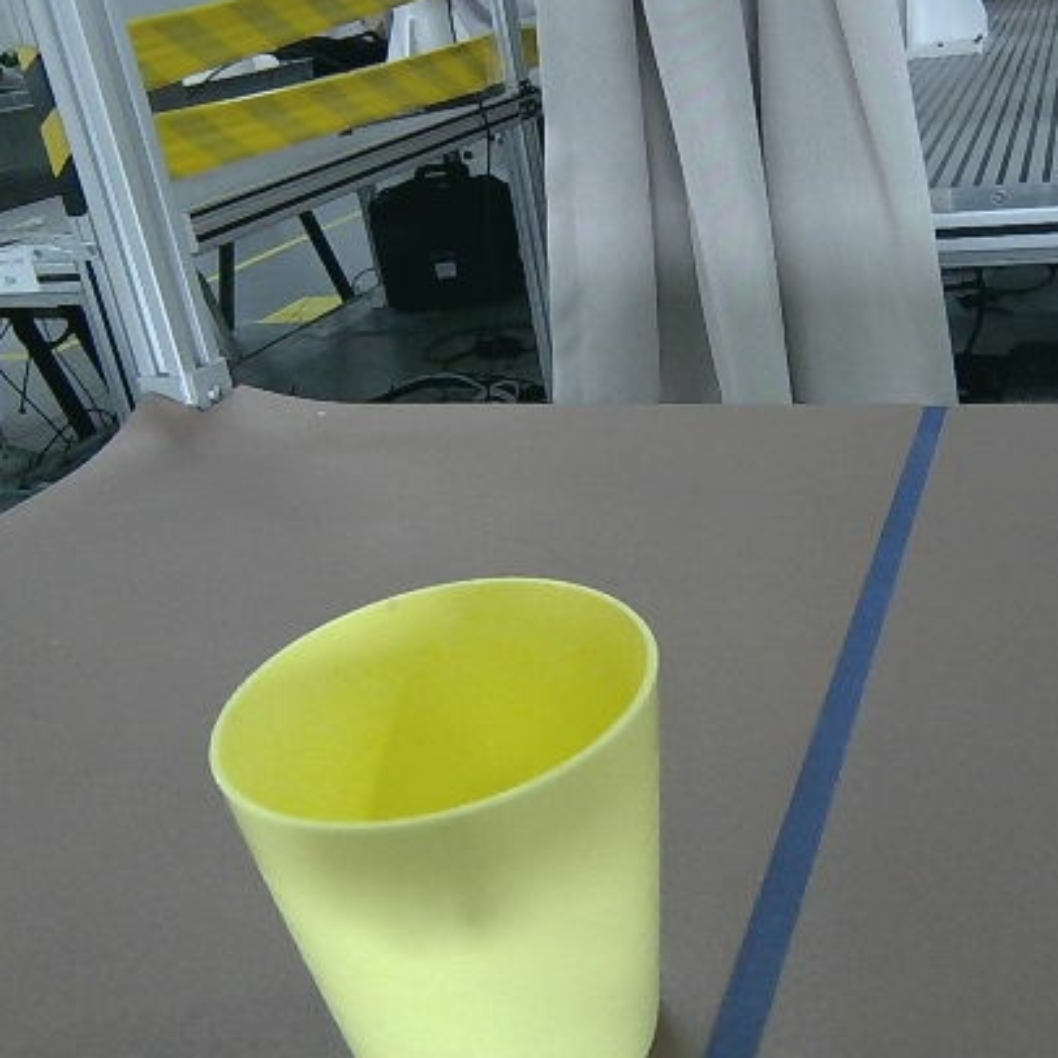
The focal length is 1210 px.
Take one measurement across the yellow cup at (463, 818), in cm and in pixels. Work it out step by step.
Real span: about 6.9 cm
Edges: (235, 818), (657, 818)
Apparent span = 657 - 235 = 422 px
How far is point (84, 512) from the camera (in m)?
0.54
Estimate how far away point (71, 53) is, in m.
0.57
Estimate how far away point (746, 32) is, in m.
1.01
